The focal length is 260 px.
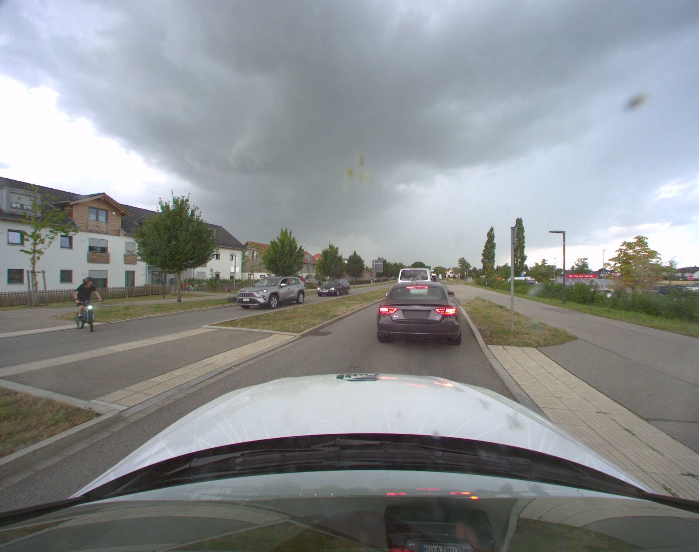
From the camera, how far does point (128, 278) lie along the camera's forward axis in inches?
1062

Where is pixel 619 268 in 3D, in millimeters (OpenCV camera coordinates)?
(17153, -351, 16921)

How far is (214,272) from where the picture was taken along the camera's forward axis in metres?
36.6

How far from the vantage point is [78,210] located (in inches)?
902

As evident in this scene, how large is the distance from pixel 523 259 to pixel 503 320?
235ft

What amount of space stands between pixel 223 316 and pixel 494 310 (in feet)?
37.0

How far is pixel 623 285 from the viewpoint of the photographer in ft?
54.5

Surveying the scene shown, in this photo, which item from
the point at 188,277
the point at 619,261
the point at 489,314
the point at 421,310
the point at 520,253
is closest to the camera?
the point at 421,310

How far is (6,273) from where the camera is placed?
19100mm

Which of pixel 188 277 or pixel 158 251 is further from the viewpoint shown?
pixel 188 277

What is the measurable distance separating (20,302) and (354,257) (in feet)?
133

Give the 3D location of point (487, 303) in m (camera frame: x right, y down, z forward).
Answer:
(7.48, 1.59, 14.72)

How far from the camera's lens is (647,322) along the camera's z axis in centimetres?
844

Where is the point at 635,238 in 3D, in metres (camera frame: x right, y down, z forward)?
(18.17, -2.28, 16.91)

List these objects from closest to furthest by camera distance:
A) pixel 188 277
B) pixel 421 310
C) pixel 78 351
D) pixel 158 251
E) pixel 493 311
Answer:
pixel 421 310 → pixel 78 351 → pixel 493 311 → pixel 158 251 → pixel 188 277

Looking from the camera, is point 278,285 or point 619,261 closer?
point 278,285

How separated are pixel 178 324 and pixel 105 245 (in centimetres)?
2421

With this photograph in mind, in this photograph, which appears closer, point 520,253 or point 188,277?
point 188,277

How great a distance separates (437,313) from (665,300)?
1344cm

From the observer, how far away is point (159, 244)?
50.1ft

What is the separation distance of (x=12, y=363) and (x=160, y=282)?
96.6 ft

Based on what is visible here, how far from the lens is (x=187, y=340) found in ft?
20.5

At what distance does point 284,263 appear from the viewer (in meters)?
26.4
